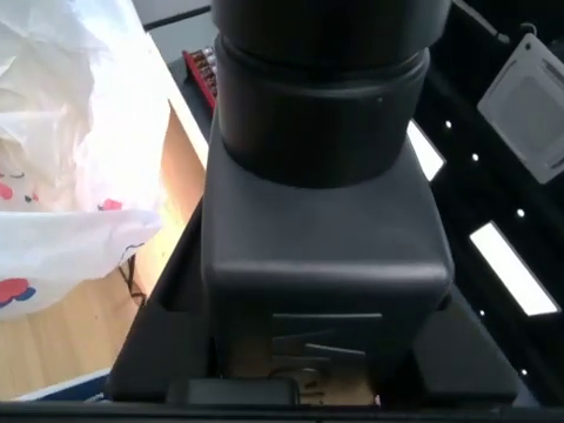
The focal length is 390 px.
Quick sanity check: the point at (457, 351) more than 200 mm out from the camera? no
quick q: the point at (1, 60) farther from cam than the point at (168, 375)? yes
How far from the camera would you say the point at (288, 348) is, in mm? 69 mm
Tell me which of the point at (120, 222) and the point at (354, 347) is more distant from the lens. the point at (120, 222)
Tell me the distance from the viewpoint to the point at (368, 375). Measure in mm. 77 mm
